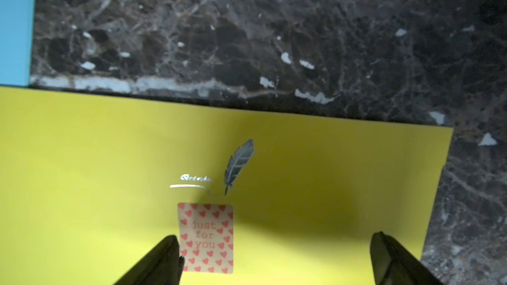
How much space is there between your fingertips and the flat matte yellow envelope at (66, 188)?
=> 103mm
